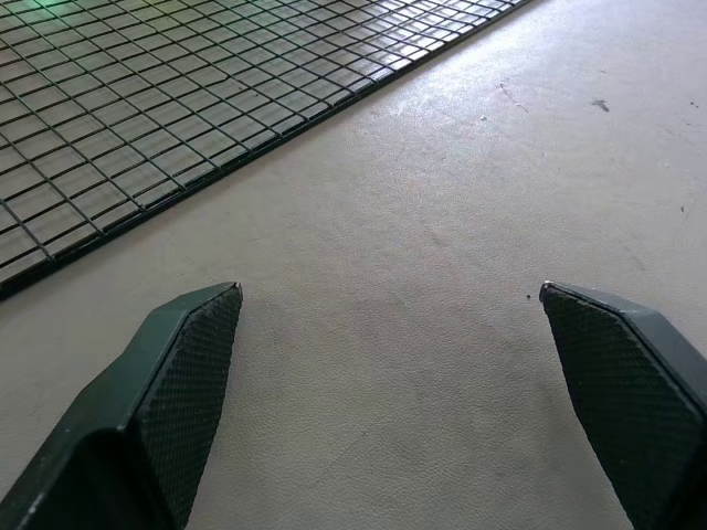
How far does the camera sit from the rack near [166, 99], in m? approximately 0.159 metres
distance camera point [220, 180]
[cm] approximately 13.6 centimetres
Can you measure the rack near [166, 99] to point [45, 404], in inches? approximately 4.5 inches
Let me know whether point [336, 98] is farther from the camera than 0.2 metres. no
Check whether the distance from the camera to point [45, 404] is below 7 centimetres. no
